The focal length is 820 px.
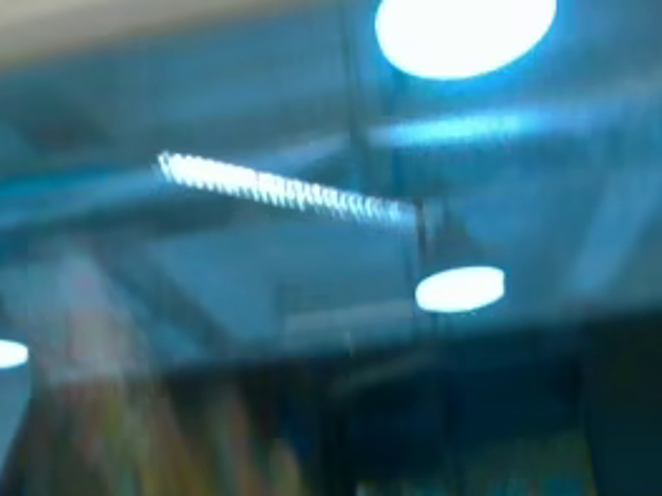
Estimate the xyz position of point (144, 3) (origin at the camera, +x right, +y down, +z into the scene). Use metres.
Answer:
(-0.247, -0.319, 1.086)

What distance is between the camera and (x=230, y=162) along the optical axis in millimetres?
1599

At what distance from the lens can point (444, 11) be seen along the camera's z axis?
119.9 cm

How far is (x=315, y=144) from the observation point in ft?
5.180

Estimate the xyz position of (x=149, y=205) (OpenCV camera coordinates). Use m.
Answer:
(-0.366, -0.085, 1.630)

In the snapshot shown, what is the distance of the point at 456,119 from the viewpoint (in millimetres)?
1571

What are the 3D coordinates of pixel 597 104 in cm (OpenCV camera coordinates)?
(47.9, -25.7, 155.6)

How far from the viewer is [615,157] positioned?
1.511 meters

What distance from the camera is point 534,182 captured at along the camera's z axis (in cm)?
152.2

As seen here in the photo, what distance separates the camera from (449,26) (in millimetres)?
1240

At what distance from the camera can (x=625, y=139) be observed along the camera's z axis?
1.519 metres

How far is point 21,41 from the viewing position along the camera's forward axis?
1124mm
